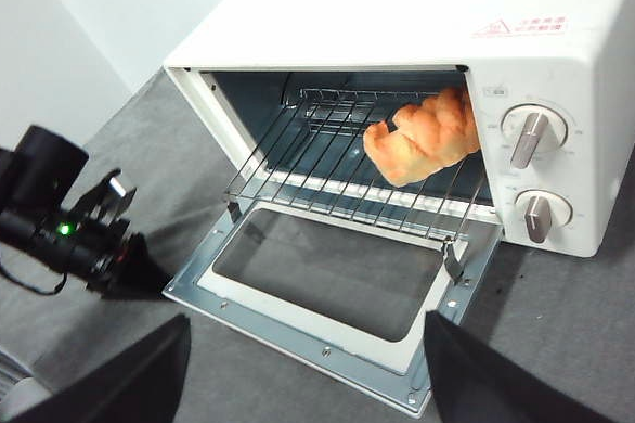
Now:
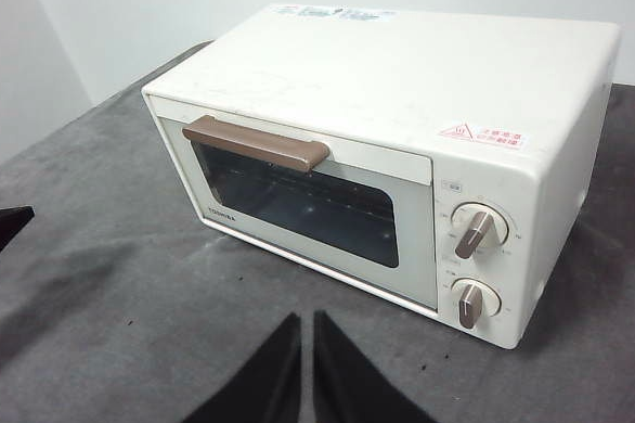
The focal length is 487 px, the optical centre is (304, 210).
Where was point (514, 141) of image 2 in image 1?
[557, 26]
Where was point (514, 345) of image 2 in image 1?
[593, 252]
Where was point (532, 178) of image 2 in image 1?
[584, 62]
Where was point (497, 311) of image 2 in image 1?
[569, 219]
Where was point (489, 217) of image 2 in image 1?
[542, 117]
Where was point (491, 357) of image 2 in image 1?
[570, 269]
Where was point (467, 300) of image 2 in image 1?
[533, 214]
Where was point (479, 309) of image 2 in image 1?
[548, 220]
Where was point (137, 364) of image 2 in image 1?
[215, 331]
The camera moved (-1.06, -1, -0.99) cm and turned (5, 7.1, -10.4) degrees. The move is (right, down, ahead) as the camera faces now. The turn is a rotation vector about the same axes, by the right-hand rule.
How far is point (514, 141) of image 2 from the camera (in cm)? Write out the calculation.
Same point in image 1: (557, 26)
Lens distortion: small
Without the rotation = (557, 26) rotated by (-5, -7.1, 10.4) degrees = (502, 121)
Parallax in y = 121 - 141 = -20 px
Pixels from centre = 121 - 210 = -89 px
Depth = (focal length · move down - pixels from centre · move ahead) / parallax = (487 · (-1) - (-89) · (-0.99)) / (-20) = (-487 - 88.11) / (-20) = -575.11 / (-20) = 28.8 cm
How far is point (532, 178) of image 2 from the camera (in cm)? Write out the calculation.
Same point in image 1: (584, 62)
Lens distortion: small
Without the rotation = (584, 62) rotated by (-5, -7.1, 10.4) degrees = (521, 158)
Parallax in y = 158 - 178 = -20 px
Pixels from centre = 158 - 210 = -52 px
Depth = (focal length · move down - pixels from centre · move ahead) / parallax = (487 · (-1) - (-52) · (-0.99)) / (-20) = (-487 - 51.48) / (-20) = -538.48 / (-20) = 26.9 cm
